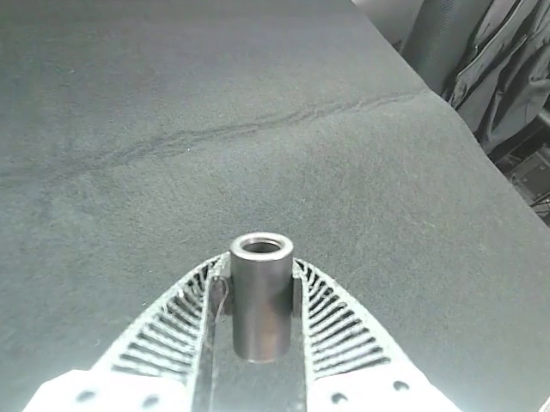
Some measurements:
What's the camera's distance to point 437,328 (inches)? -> Around 12.0 inches.
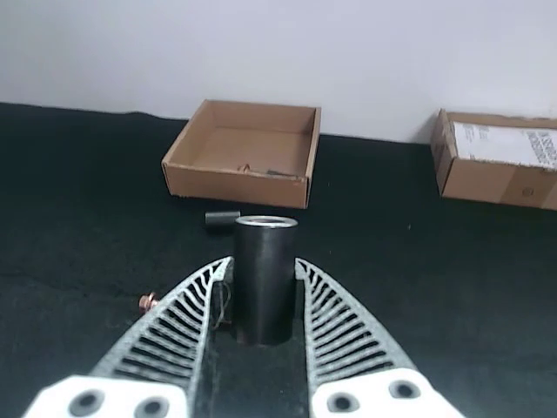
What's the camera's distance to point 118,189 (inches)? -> Around 18.3 inches.
